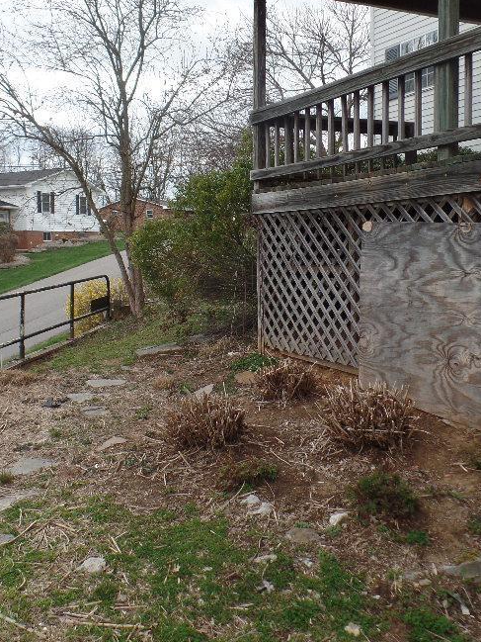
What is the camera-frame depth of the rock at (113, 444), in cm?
463.0
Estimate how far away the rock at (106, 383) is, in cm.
645.0
